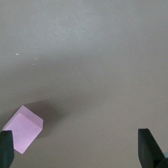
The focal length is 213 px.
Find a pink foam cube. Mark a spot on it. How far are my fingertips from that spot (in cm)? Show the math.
Where the fingertips would meet: pixel (76, 131), depth ≈ 16.4 cm
Pink foam cube: pixel (23, 128), depth ≈ 41.8 cm
Forward = object depth − fingertip depth = 41.8 − 16.4 = 25.4 cm
Right of the fingertips ≈ -12.1 cm
Down from the fingertips ≈ 8.7 cm
Straight-line distance = √(forward² + right² + down²) = √(25.4² + (-12.1)² + 8.7²) = 29.4 cm
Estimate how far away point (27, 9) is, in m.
0.472
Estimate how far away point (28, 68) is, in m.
0.474
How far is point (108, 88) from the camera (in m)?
0.511
